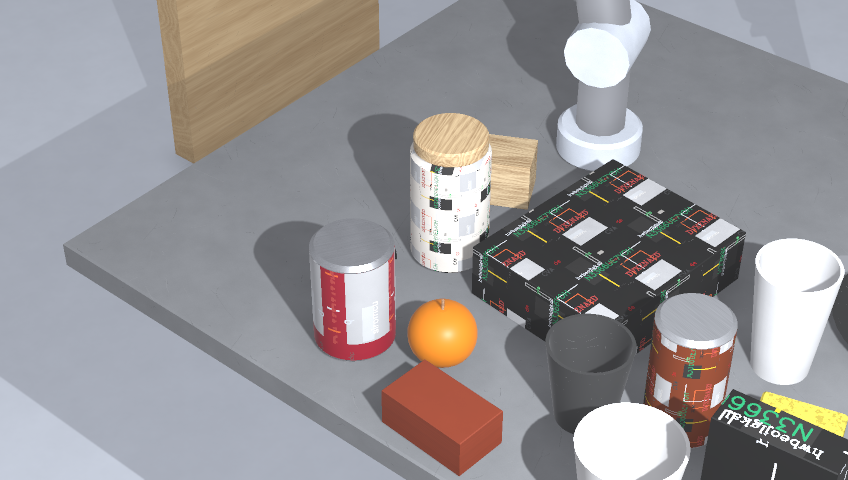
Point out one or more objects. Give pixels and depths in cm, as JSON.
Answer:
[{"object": "box", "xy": [605, 254], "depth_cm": 137.8}, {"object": "can", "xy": [690, 361], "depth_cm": 120.3}]

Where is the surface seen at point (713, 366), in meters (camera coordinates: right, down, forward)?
(0.230, 0.101, 1.208)

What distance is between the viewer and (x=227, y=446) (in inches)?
94.14

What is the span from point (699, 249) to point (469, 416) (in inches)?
11.37

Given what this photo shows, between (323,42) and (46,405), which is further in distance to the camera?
(323,42)

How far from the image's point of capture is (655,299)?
133.5cm

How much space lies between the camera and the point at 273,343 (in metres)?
1.370

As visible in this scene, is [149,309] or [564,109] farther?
[564,109]

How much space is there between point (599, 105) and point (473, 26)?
308 millimetres

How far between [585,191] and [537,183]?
11.4 cm

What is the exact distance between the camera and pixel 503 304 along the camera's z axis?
139.3 centimetres

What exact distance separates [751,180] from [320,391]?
0.527m

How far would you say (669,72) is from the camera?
1.722m

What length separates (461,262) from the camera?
56.42 inches

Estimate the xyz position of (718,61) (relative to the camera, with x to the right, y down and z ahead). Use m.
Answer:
(0.337, -0.204, 1.740)

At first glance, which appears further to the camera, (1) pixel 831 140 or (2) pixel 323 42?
(2) pixel 323 42

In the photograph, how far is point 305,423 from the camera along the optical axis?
243.0 cm

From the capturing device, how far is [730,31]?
337.0 centimetres
